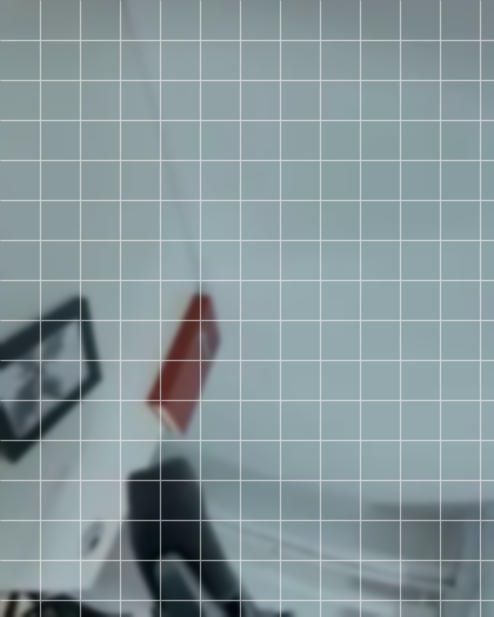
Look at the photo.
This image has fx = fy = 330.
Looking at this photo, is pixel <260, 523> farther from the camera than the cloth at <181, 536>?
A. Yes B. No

A.

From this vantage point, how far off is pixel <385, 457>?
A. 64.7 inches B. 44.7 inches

B.

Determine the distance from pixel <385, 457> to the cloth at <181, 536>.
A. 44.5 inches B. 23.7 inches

A.

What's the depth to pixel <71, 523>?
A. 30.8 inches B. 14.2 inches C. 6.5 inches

B.

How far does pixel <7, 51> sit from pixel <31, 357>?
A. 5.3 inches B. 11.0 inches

B.

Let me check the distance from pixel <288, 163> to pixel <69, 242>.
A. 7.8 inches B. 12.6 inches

B.

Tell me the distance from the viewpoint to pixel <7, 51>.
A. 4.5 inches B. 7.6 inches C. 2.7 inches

B.

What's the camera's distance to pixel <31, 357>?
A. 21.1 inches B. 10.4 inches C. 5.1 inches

B.

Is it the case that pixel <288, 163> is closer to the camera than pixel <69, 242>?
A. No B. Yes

A.

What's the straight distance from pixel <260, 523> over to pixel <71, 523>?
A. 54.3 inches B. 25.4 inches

A.

